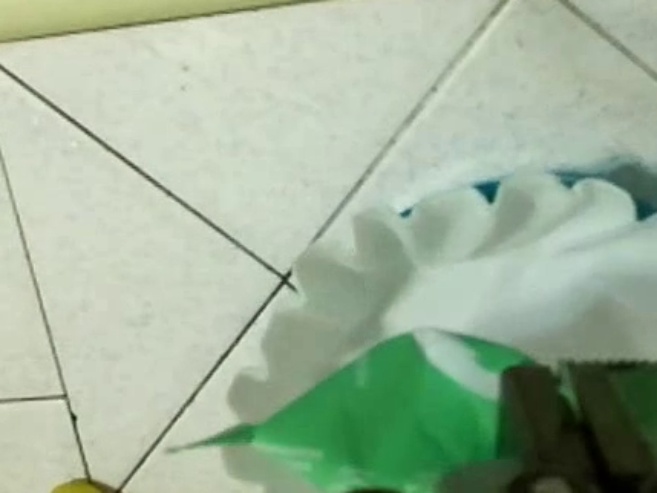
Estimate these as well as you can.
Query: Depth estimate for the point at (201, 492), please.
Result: 360mm.
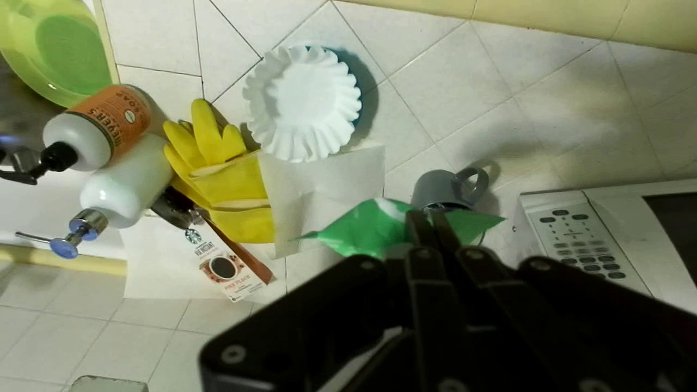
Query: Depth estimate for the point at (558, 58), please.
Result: 460mm.
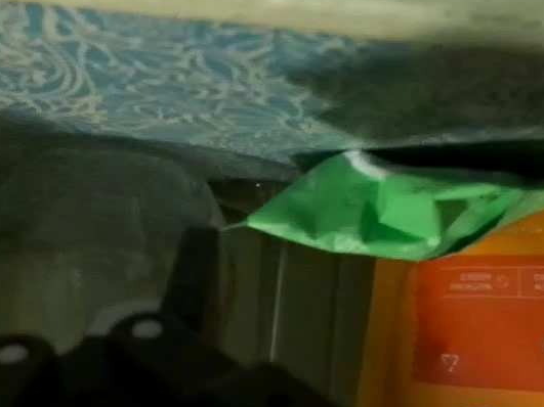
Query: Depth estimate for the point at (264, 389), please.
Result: 94mm.
